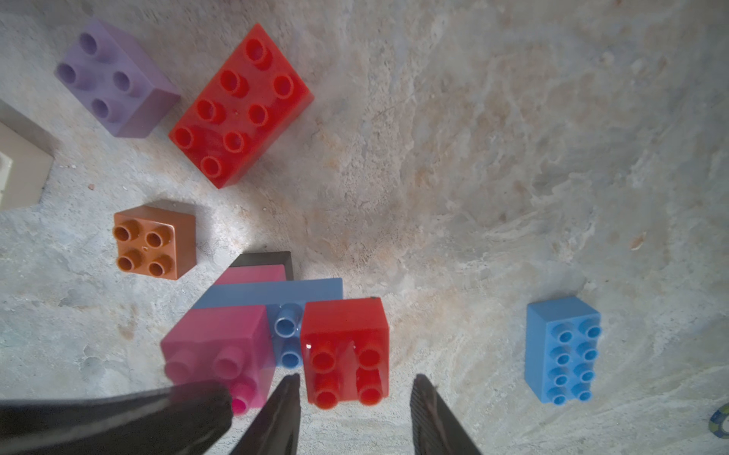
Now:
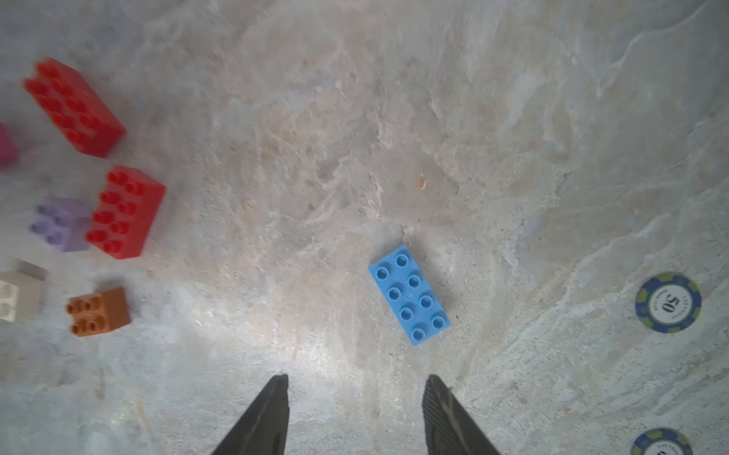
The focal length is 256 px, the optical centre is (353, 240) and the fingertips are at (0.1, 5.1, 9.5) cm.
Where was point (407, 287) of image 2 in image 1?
[573, 354]
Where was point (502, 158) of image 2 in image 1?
[727, 253]
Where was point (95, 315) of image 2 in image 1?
[158, 253]
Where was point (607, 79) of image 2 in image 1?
out of view
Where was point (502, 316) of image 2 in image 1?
[613, 389]
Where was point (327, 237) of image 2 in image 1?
[501, 259]
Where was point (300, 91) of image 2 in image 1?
[583, 48]
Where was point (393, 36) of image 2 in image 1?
out of view
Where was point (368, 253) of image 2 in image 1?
[534, 293]
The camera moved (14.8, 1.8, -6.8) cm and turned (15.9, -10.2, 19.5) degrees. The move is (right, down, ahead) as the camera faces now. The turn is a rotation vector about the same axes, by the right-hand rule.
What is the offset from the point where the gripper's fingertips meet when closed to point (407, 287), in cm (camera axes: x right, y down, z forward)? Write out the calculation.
In image 1: (573, 354)
Lens distortion: small
Corrected for the turn = (573, 354) rotated by (-15.9, 10.2, -19.5) degrees = (769, 362)
Parallax in x = 769 - 407 = 362 px
Pixels from centre = 769 - 353 = 416 px
Depth = (focal length * move right - pixels from centre * move ahead) / parallax = (256 * 14.8 - 416 * (-6.8)) / 362 = (3788.8 - (-2828.8)) / 362 = 6617.6 / 362 = 18.3 cm
Right of the camera: about 3.8 cm
Down from the camera: about 3.1 cm
Offset = (right, down, depth) - fingertips = (3.8, 3.1, 18.3) - (0.1, 5.1, 9.5) = (3.7, -2.0, 8.8) cm
If I closed now, would that point be between the fingertips? no
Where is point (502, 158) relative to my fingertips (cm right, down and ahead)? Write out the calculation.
In image 1: (727, 253)
Lens distortion: small
Corrected for the turn = (727, 253) rotated by (-15.9, 10.2, -19.5) degrees = (896, 161)
Parallax in x = 896 - 502 = 394 px
Pixels from centre = 896 - 353 = 543 px
Depth = (focal length * move right - pixels from centre * move ahead) / parallax = (256 * 14.8 - 543 * (-6.8)) / 394 = (3788.8 - (-3692.4)) / 394 = 7481.2 / 394 = 19.0 cm
Right of the camera: about 11.1 cm
Down from the camera: about -5.7 cm
Offset = (right, down, depth) - fingertips = (11.1, -5.7, 19.0) - (0.1, 5.1, 9.5) = (11.0, -10.8, 9.5) cm
If I closed now, would that point be between the fingertips? no
